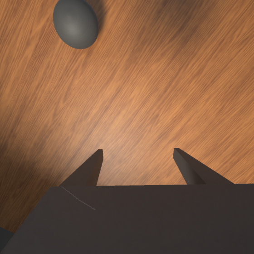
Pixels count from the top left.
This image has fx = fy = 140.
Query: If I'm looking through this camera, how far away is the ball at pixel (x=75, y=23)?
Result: ~19.1 centimeters
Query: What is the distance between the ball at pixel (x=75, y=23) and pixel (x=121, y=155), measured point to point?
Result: ~25.0 centimeters
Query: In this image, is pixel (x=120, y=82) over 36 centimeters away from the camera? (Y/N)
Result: N
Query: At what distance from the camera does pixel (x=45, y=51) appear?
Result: ~25.9 centimeters
